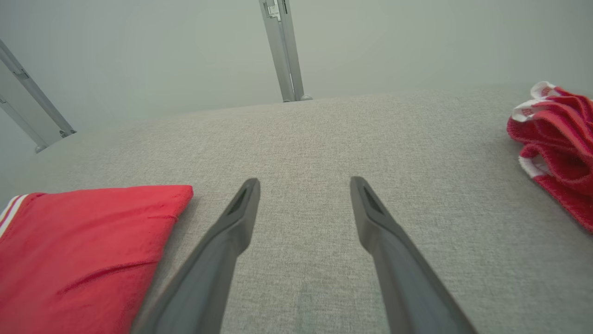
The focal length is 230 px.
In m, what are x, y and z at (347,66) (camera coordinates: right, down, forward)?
(0.147, -0.279, 0.653)

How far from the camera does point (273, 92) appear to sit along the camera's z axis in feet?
2.419

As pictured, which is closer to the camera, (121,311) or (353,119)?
(121,311)

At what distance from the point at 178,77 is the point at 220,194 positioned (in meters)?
0.667

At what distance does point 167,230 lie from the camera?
0.188 m

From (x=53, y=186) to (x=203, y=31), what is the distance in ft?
1.678

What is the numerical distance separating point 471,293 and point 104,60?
1.030 m

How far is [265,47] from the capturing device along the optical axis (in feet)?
2.104

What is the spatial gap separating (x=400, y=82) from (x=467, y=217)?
1.920 ft

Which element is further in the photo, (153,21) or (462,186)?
(153,21)

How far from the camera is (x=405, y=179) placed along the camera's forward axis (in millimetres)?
209

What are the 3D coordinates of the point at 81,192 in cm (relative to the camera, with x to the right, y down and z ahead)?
(-22.8, 3.0, 23.5)

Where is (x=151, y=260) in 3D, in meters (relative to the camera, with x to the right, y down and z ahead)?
(-0.108, 0.072, 0.168)

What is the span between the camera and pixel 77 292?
140 mm

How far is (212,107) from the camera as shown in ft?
2.623

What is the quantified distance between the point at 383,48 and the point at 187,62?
0.573 metres

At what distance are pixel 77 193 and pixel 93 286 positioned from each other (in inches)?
5.56

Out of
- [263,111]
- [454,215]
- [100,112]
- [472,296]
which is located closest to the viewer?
[472,296]

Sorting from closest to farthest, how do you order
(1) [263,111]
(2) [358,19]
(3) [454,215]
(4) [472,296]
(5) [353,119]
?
(4) [472,296] < (3) [454,215] < (5) [353,119] < (1) [263,111] < (2) [358,19]

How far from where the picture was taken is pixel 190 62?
27.41 inches

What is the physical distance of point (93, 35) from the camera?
67.0 centimetres

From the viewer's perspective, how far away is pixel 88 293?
14.1cm
